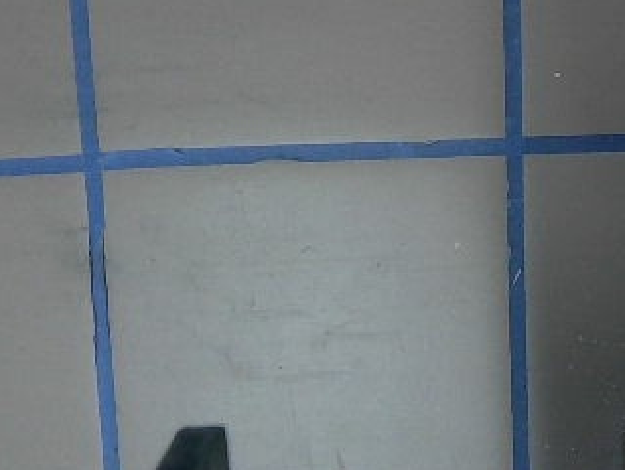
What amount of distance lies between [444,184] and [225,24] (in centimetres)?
14.9

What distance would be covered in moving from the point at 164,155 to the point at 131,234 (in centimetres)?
4.9

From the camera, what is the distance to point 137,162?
0.534 m

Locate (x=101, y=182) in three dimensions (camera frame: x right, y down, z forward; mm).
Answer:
(-117, -30, 538)

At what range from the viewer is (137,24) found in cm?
52.4

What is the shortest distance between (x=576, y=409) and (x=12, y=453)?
32.7 centimetres

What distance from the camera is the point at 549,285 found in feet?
1.648

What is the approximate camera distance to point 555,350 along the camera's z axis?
1.661 ft

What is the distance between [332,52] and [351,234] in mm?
101

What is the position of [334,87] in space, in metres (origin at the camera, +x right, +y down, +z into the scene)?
(0.012, -0.081, 0.509)

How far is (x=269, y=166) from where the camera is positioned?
52.1cm

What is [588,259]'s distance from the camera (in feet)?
1.630

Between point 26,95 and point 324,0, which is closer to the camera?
point 324,0

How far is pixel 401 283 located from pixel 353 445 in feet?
0.321

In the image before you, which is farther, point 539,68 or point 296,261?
point 296,261

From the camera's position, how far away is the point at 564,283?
501mm

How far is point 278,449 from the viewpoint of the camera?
54.1 cm

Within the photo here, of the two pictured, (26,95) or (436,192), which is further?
(26,95)

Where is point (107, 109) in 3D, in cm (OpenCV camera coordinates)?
(-11.3, -7.0, 53.3)

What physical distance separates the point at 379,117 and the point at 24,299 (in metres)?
0.229

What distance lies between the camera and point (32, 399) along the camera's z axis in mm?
562
